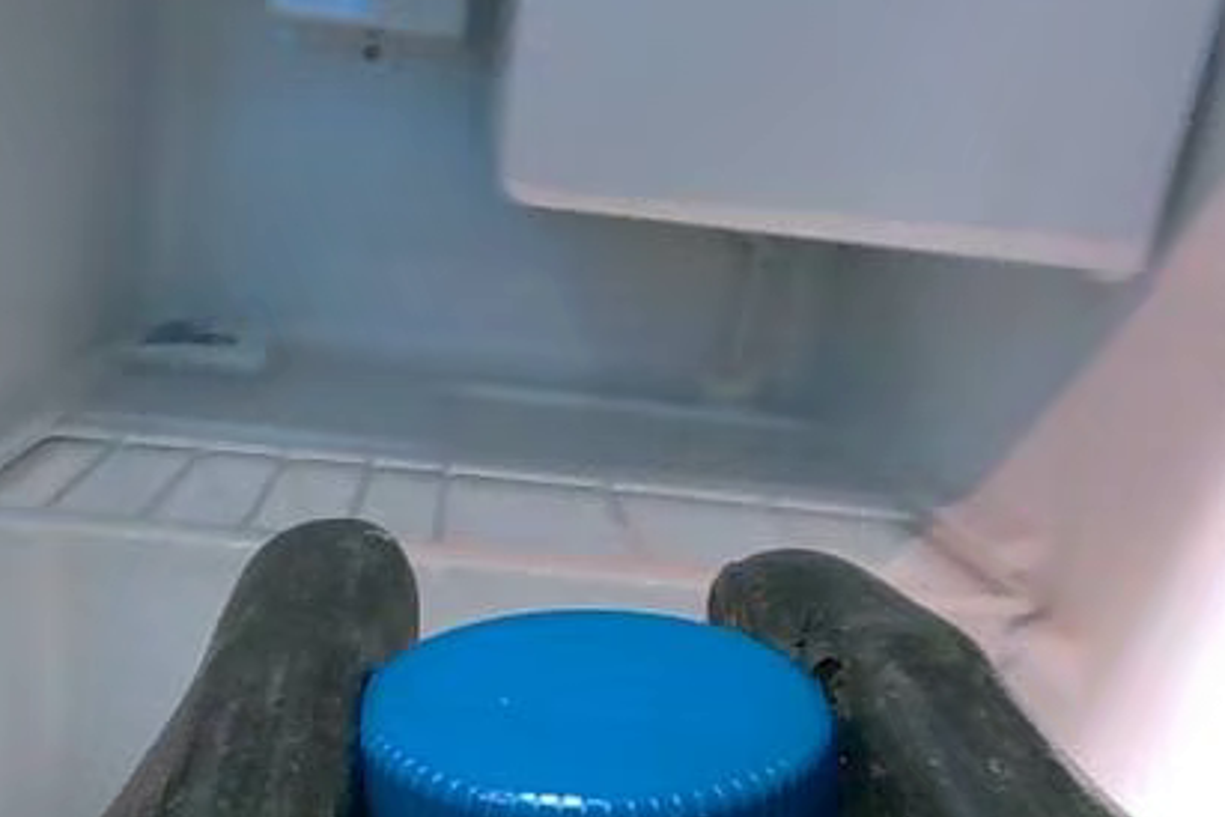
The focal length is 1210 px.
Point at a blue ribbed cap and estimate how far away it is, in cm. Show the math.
Location: (597, 788)
Endpoints: (368, 811), (836, 811)
Apparent span = 836 - 368 = 468 px
Physical span: about 2.7 cm
Depth = focal length * physical span / apparent span = 1210 * 2.7 / 468 = 7.0 cm
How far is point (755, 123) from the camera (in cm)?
29.2
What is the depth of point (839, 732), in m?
0.074
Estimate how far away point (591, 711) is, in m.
0.071
